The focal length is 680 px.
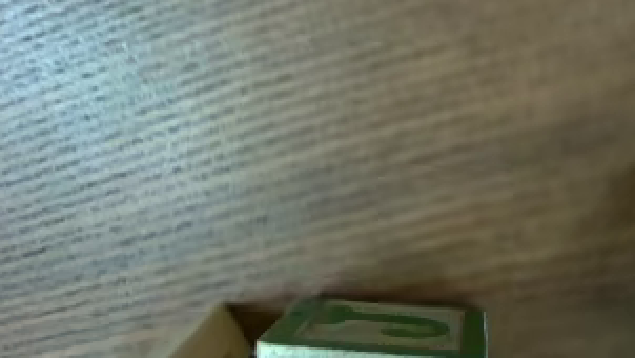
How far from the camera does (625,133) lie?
100 mm

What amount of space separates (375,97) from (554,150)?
0.095 ft

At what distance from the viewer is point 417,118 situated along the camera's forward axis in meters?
0.11

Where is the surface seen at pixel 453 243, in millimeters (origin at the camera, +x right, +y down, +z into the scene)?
(22, 10, 110)

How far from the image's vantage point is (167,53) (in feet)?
0.38

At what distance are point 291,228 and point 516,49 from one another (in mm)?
47

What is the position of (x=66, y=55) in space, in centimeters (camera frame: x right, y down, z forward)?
(-4.2, -2.1, 11.9)

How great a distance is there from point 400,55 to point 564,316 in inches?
1.95

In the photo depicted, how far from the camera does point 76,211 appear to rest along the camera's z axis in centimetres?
12.5

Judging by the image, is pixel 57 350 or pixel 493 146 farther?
pixel 57 350

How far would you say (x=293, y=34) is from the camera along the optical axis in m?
0.11

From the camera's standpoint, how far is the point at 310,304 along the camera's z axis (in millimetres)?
111

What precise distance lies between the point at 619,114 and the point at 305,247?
54 mm

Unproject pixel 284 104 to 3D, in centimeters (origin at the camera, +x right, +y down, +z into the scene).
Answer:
(-0.5, -1.2, 11.1)

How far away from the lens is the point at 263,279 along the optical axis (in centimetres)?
11.9

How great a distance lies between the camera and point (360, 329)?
9.7 cm

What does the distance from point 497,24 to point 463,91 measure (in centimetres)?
1.1

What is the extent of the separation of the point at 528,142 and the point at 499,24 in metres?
0.02

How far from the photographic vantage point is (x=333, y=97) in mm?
109

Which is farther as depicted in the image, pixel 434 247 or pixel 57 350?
pixel 57 350

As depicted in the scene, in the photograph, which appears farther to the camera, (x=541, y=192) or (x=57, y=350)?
(x=57, y=350)
